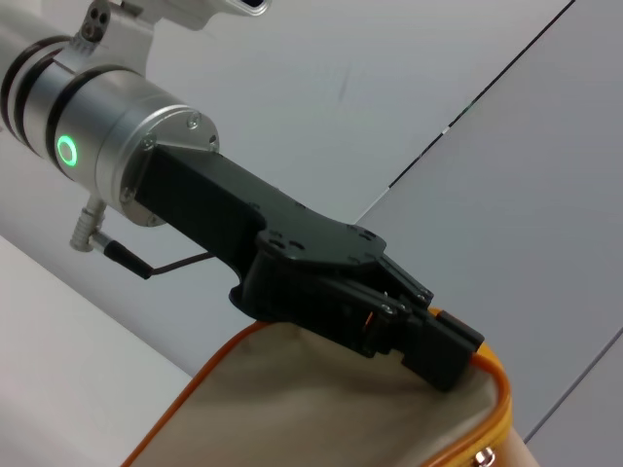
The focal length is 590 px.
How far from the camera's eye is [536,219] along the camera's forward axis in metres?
0.650

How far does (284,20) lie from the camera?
69.5cm

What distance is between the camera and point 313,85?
0.711 metres

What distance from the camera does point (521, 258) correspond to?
25.92 inches

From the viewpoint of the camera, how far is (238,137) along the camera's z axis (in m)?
0.719

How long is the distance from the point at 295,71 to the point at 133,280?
1.123 feet

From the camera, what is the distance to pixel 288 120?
2.366 ft

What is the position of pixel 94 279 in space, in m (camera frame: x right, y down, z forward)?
(-0.288, 0.058, 0.766)

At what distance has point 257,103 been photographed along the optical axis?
0.712 m

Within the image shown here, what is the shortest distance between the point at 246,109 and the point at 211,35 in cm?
9.1

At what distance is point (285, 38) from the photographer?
701 millimetres

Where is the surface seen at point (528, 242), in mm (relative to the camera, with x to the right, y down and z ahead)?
(232, 9, 655)

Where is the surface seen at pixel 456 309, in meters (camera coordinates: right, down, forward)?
(0.161, 0.088, 0.689)

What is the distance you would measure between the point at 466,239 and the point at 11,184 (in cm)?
53.6

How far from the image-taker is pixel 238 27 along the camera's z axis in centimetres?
69.0
